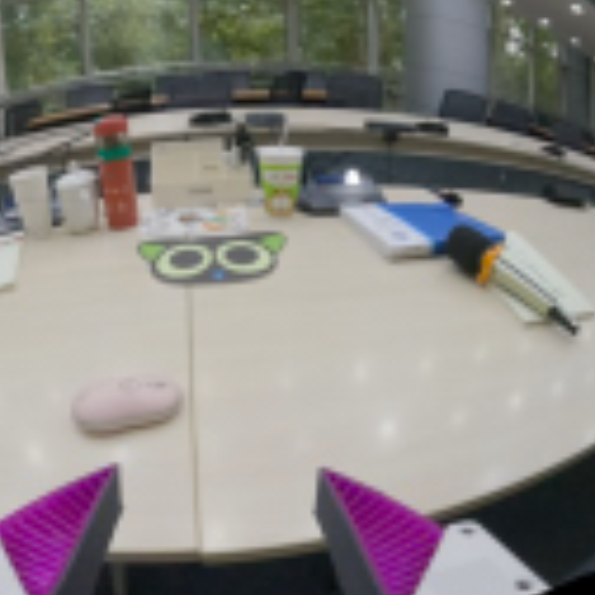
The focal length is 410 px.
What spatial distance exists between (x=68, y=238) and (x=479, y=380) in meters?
0.739

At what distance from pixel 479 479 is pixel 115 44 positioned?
5651 millimetres

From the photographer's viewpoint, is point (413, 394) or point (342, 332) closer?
point (413, 394)

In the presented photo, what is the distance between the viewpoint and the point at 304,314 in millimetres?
533

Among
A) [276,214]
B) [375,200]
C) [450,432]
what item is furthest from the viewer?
[375,200]

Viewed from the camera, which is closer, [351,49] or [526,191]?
[526,191]

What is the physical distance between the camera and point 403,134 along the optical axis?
2003mm

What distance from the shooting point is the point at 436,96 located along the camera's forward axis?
3.805 meters

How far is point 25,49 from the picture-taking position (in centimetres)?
371.2

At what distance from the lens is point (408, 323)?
1.738ft

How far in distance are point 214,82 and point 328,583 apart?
302.3 cm

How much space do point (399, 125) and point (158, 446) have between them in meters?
2.044

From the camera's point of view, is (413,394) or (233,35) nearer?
(413,394)

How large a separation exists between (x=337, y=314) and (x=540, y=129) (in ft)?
18.621

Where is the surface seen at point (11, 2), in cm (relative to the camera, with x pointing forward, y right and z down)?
(324.7, -335.9, -397.7)

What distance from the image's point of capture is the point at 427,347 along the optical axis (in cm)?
48.9

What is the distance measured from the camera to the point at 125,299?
0.534 m

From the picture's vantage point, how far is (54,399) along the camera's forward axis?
1.198 feet

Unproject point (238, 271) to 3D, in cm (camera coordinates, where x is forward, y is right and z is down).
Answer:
(61.4, -8.7, -3.9)

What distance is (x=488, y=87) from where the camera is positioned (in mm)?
3754

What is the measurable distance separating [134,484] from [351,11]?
6.274 metres

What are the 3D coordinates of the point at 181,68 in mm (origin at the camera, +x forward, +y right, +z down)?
(4615, -1351, -2999)

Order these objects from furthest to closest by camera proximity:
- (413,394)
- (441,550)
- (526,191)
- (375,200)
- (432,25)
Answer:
(432,25)
(526,191)
(375,200)
(413,394)
(441,550)
